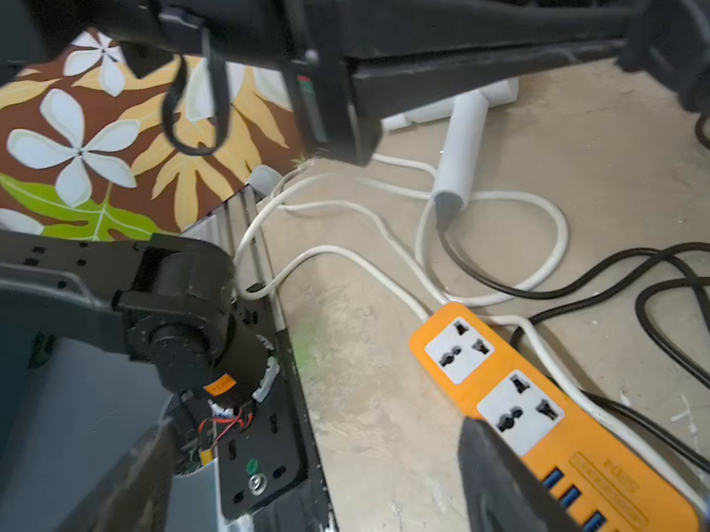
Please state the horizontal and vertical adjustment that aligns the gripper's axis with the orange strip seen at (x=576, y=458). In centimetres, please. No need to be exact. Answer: Shift 13 centimetres to the right and 11 centimetres down.
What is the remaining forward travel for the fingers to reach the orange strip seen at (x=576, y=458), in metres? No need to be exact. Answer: Approx. 0.08 metres.
